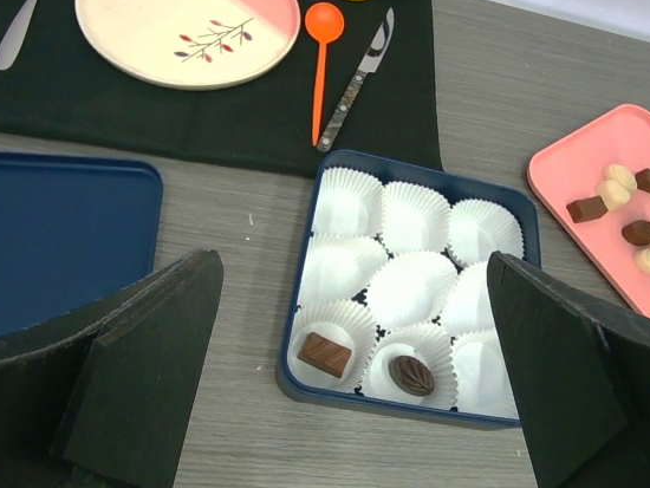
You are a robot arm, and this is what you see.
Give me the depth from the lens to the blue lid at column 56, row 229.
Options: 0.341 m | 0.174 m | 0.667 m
0.341 m
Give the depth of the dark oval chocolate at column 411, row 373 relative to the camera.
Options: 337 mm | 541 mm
337 mm
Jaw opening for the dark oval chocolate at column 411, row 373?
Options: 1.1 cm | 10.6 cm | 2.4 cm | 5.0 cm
2.4 cm
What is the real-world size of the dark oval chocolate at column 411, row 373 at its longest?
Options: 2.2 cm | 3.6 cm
3.6 cm
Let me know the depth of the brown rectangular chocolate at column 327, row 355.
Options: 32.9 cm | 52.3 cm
32.9 cm
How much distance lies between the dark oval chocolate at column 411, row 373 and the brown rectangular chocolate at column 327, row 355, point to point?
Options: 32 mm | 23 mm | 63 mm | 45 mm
63 mm
